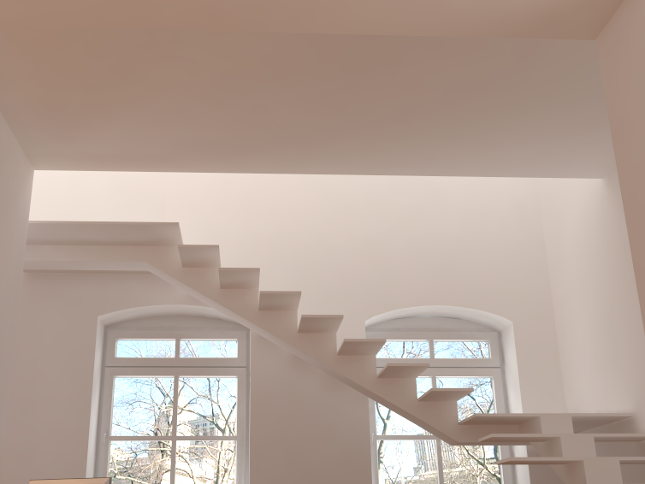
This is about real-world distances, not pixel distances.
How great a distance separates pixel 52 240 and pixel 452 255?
3.44 m

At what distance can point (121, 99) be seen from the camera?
465 cm

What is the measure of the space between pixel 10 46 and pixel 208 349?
4939mm

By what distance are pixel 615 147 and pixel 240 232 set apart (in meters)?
3.96

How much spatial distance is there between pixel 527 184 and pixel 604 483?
3.31 m

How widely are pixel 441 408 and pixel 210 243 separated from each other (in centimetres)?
248

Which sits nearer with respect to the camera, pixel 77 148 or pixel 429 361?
pixel 77 148

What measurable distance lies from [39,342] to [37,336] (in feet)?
0.19

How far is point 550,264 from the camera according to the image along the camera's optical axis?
6.88m

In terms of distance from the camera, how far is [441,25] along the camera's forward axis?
3436mm

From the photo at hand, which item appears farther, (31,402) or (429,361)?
(429,361)

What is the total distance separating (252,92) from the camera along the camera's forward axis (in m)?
4.62

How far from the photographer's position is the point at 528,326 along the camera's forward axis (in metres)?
6.71

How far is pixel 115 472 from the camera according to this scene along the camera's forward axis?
25.9ft

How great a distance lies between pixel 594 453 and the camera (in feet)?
16.2

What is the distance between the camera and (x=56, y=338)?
20.6 ft

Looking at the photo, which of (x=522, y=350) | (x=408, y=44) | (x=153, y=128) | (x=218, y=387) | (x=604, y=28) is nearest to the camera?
(x=604, y=28)

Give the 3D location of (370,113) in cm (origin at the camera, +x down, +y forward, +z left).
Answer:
(-82, 490, -31)

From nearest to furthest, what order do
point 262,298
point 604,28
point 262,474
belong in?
1. point 604,28
2. point 262,298
3. point 262,474

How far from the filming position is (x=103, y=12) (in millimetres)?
3263

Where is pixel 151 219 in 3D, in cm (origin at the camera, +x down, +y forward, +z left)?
(-20, 673, 153)

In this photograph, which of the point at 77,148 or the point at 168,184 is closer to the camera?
the point at 77,148

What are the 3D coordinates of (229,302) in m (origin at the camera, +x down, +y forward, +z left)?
(0.47, 5.83, 0.72)
